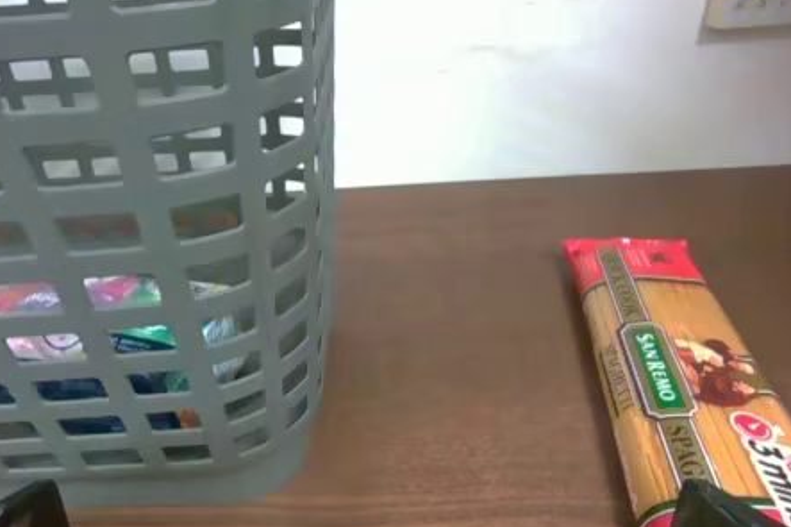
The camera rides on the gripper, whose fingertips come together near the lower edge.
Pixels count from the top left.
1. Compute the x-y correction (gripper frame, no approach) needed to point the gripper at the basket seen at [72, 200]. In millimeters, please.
To center the basket seen at [72, 200] on the tool axis, the gripper moves 91 mm left and 26 mm up.
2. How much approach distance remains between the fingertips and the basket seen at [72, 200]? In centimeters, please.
Around 9.6 cm to go.
